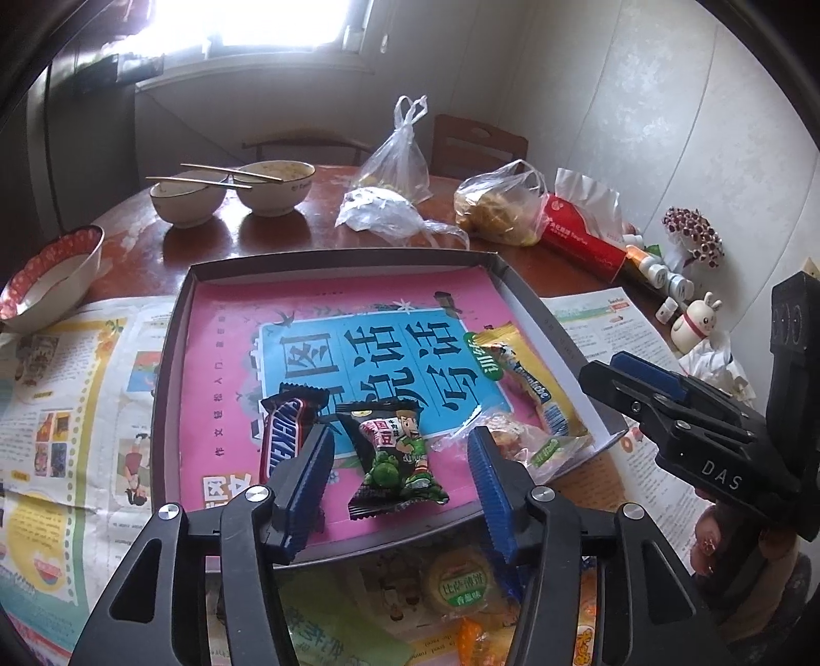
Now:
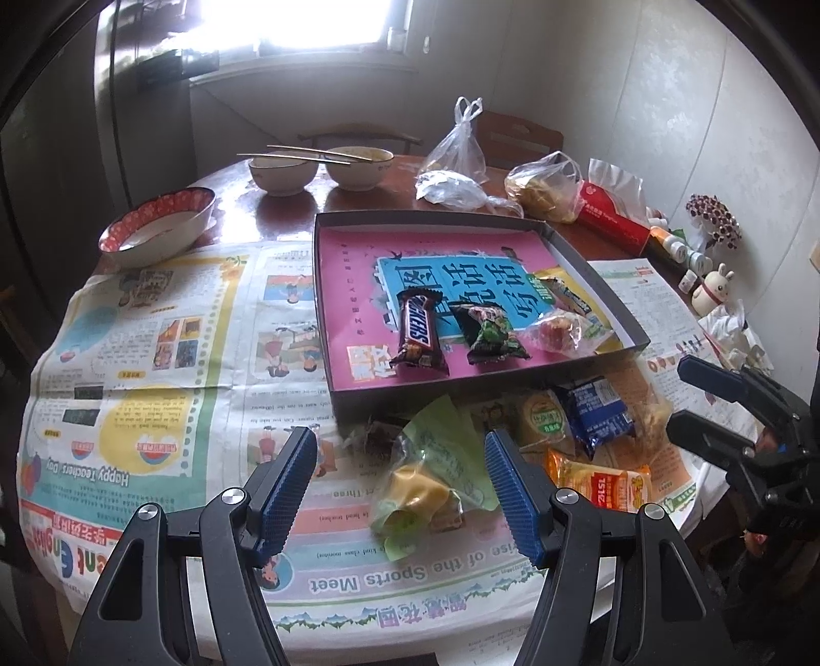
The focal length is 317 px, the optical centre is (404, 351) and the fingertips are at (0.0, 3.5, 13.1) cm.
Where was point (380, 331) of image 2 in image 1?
[244, 451]
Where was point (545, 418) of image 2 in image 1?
[460, 585]
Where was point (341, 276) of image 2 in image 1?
[209, 359]
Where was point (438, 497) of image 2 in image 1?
out of view
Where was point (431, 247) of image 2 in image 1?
[336, 301]
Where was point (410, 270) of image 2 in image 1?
[299, 343]
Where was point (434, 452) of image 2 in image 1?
[299, 637]
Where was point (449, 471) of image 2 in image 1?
[319, 657]
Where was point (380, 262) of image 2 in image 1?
[262, 332]
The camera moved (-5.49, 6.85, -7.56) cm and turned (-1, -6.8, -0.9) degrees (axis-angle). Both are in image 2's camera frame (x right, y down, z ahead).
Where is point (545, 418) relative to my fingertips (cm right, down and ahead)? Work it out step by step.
In image 1: (460, 585)
Lens distortion: too large to triangulate
Depth by eye ≈ 19.7 cm
Right of the camera ≈ 9.6 cm
Down from the camera ≈ 4.6 cm
From the fingertips = (right, down, depth) - fingertips = (9.6, 4.6, 19.7) - (0.0, 3.5, 13.1) = (9.6, 1.1, 6.6) cm
Between the fingers? no
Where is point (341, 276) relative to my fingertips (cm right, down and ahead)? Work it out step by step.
In image 1: (209, 359)
Lens distortion: too large to triangulate
Depth by eye ≈ 28.1 cm
Right of the camera ≈ -5.7 cm
Down from the camera ≈ -6.8 cm
From the fingertips = (right, down, depth) - fingertips = (-5.7, -6.8, 28.1) - (0.0, 3.5, 13.1) = (-5.7, -10.3, 15.0) cm
Between the fingers? no
